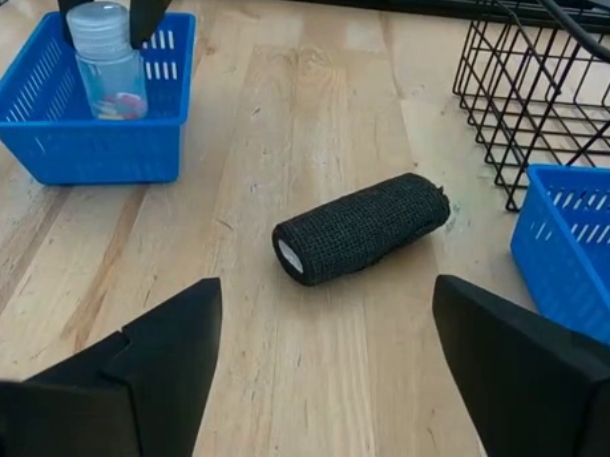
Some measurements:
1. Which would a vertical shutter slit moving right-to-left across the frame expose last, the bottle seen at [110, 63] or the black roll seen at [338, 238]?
the bottle
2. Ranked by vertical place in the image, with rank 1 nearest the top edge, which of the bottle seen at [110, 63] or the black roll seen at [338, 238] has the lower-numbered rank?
the bottle
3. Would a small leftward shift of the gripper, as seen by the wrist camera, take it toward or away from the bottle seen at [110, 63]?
toward
